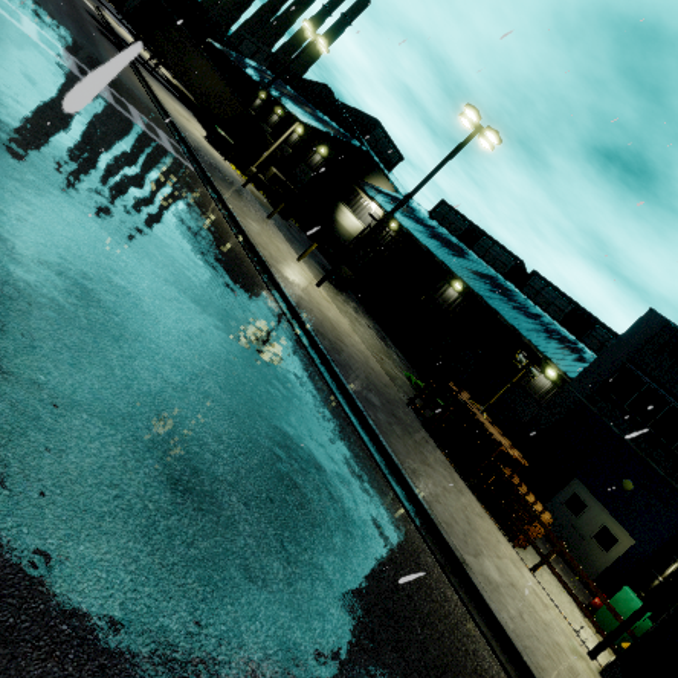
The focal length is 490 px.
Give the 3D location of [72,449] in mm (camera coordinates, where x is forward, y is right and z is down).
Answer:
(4816, -2414, 984)

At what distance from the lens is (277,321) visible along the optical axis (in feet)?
43.9

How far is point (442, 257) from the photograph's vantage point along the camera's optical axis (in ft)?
99.4

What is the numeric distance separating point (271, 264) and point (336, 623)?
42.1 ft

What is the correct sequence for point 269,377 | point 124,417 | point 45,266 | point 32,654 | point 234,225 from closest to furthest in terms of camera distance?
point 32,654
point 124,417
point 45,266
point 269,377
point 234,225

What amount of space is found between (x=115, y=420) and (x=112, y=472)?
0.73m

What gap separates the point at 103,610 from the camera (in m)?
3.94

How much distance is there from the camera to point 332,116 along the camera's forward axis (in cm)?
4201

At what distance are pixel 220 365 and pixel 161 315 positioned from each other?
1.27m

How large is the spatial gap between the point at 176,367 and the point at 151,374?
654 mm

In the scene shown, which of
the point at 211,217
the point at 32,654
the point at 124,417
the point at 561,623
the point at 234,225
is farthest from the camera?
the point at 234,225

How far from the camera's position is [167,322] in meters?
8.22

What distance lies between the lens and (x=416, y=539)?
31.4 feet

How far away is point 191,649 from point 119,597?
2.37ft

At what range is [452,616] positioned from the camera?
8368 mm

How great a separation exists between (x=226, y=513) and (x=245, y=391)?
297 cm

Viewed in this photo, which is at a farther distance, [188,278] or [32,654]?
[188,278]

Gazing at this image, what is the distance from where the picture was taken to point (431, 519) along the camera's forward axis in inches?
405

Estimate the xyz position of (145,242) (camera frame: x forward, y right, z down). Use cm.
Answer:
(1017, -389, -201)

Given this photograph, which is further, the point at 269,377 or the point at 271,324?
the point at 271,324

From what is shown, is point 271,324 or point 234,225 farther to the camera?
point 234,225

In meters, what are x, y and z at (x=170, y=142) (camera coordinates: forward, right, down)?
(21.41, -7.33, -8.64)

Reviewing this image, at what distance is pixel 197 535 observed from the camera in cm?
524
